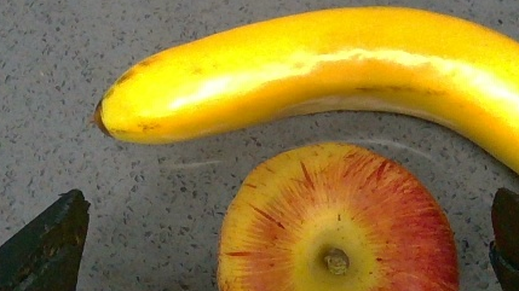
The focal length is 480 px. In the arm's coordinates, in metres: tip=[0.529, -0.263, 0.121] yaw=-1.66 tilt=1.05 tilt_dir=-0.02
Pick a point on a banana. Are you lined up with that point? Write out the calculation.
Banana: pixel (358, 71)
Going straight down, the gripper lands at: (280, 231)
Error right in the picture ≈ 0.030 m
Error up in the picture ≈ 0.063 m
Picture right, in the arm's axes = (cos(yaw), sin(yaw)) = (cos(-1.66), sin(-1.66)) = (-0.089, -0.996)
Picture up, in the arm's axes = (-sin(yaw), cos(yaw)) = (0.996, -0.089)
Move = error right · picture right + error up · picture up = 0.030 · (-0.089, -0.996) + 0.063 · (0.996, -0.089) = (0.060, -0.035) m
New position = tip + move = (0.529, -0.263) + (0.060, -0.035) = (0.589, -0.298) m
Length of the move = √(0.060² + (-0.035)²) = 0.069 m
Lined up (within 0.02 m)? 0.069 ≥ 0.02, so no
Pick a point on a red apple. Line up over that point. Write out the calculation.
Red apple: pixel (339, 260)
Going straight down, the gripper lands at: (280, 231)
Error right in the picture ≈ 0.015 m
Error up in the picture ≈ -0.007 m
Picture right, in the arm's axes = (cos(yaw), sin(yaw)) = (cos(-1.66), sin(-1.66)) = (-0.089, -0.996)
Picture up, in the arm's axes = (-sin(yaw), cos(yaw)) = (0.996, -0.089)
Move = error right · picture right + error up · picture up = 0.015 · (-0.089, -0.996) + (-0.007) · (0.996, -0.089) = (-0.008, -0.014) m
New position = tip + move = (0.529, -0.263) + (-0.008, -0.014) = (0.521, -0.277) m
Length of the move = √((-0.008)² + (-0.014)²) = 0.016 m
Lined up to begin with (within 0.02 m)? 0.016 < 0.02, so yes
